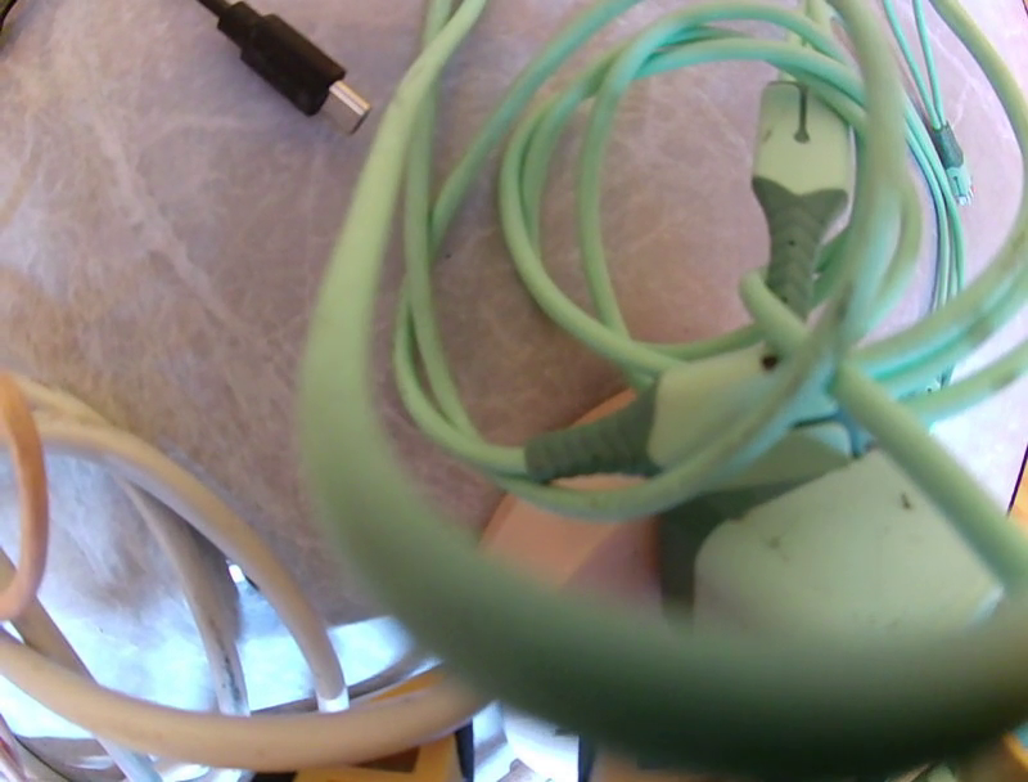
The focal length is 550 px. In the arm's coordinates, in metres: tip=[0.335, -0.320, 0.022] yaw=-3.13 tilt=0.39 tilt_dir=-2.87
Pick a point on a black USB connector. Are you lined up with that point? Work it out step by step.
Black USB connector: pixel (276, 50)
Where the gripper would land: (492, 611)
Offset right in the picture ≈ -0.032 m
Offset up in the picture ≈ 0.102 m
Picture right, in the arm's axes = (cos(yaw), sin(yaw)) = (cos(-3.13), sin(-3.13)) = (-1.000, -0.012)
Picture up, in the arm's axes = (-sin(yaw), cos(yaw)) = (0.012, -1.000)
Move = offset right · picture right + offset up · picture up = -0.032 · (-1.000, -0.012) + 0.102 · (0.012, -1.000) = (0.033, -0.102) m
Goal = tip + move = (0.335, -0.320) + (0.033, -0.102) = (0.368, -0.422) m
Distance to move = √(0.033² + (-0.102)²) = 0.107 m
Lined up (within 0.02 m)? 0.107 ≥ 0.02, so no
